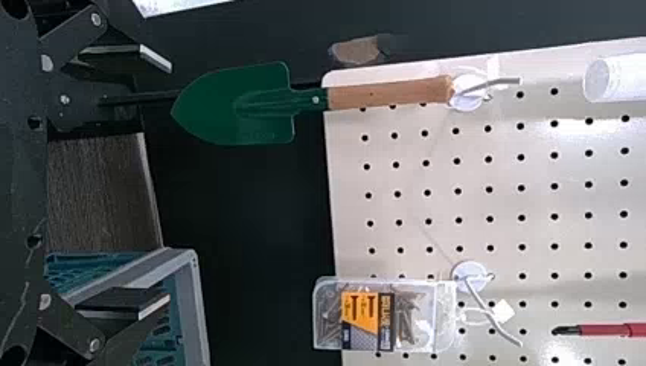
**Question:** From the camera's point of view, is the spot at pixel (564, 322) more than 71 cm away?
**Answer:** no

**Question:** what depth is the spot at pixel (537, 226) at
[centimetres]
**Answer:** The spot at pixel (537, 226) sits about 31.7 cm away.

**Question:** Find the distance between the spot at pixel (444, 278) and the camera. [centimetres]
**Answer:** It's 33.9 cm away.

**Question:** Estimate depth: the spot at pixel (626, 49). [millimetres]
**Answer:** Approximately 285 mm.

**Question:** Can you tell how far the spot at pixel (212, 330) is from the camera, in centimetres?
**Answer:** I'd say 45.2 cm.

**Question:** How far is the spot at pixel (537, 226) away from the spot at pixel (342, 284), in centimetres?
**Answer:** 19.8 cm

